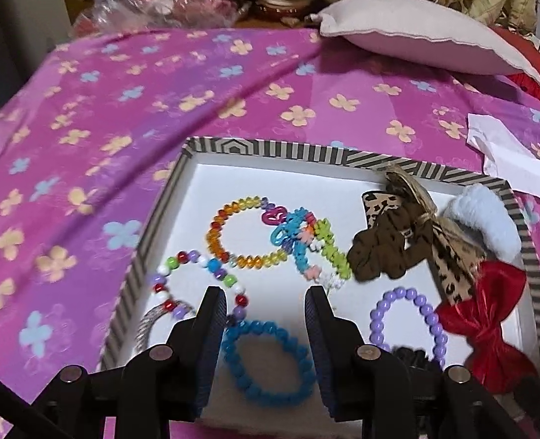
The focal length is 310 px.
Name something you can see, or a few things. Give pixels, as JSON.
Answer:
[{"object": "blue bead bracelet", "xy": [269, 368]}, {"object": "orange bead bracelet", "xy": [235, 234]}]

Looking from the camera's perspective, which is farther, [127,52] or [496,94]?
[127,52]

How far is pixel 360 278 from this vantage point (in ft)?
0.744

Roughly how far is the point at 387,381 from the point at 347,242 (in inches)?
7.41

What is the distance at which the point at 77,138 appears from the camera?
1.126 ft

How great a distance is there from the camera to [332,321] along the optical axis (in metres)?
0.097

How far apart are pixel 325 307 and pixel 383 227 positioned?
0.150m

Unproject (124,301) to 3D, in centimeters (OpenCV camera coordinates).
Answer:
(-9.9, 5.6, 18.6)

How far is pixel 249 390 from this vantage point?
175mm

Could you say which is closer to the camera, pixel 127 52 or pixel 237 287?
pixel 237 287

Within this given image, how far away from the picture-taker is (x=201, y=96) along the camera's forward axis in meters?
0.384

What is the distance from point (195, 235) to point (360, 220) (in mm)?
143

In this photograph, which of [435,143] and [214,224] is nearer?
[214,224]

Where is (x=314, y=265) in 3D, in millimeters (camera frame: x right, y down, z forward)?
(35, 36, 233)

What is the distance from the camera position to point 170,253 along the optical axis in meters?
0.242

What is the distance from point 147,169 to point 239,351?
20.6 centimetres

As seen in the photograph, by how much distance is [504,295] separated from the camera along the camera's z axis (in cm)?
17.9

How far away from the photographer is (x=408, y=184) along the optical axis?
242 millimetres
